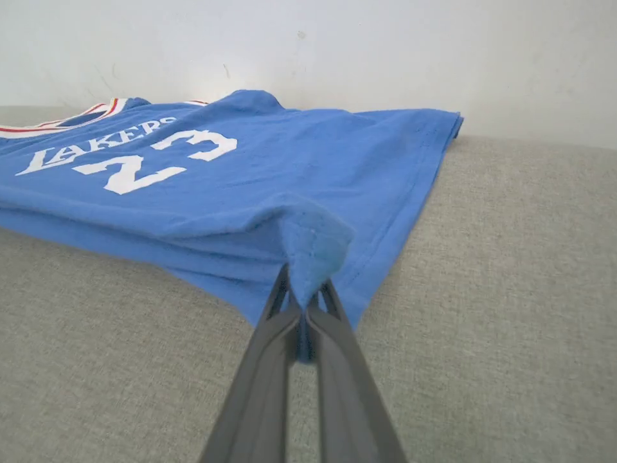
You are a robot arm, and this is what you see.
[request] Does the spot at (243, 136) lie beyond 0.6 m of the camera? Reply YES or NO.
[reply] NO
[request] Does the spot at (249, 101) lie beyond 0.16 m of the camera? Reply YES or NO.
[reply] YES
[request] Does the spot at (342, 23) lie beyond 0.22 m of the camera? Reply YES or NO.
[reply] YES
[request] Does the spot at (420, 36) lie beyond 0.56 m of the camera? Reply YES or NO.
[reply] NO
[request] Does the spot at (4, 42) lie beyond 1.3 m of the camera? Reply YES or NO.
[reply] NO
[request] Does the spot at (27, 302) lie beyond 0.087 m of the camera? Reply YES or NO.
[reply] YES
